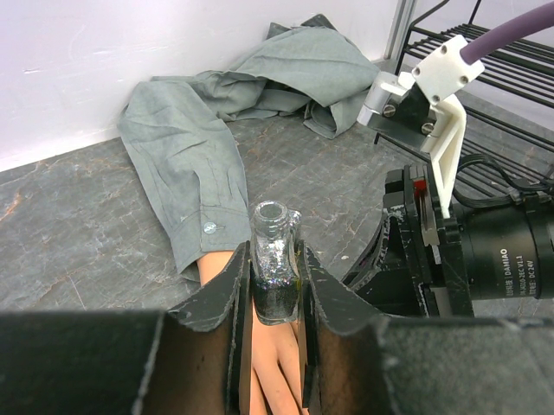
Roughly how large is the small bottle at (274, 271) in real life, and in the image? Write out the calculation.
True size ~ 4.4 cm
Edges: (274, 324), (276, 201)
Apparent size = sqrt((276 - 274)**2 + (324 - 201)**2) = 123 px
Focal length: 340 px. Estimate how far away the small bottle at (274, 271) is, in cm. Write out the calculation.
Depth = focal length * true size / apparent size = 340 * 4.4 / 123 = 12.2 cm
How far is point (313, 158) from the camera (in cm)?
48.3
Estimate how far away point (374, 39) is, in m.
0.76
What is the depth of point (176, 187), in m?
0.38
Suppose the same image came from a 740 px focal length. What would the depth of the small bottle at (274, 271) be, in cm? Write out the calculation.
Depth = focal length * true size / apparent size = 740 * 4.4 / 123 = 26.5 cm
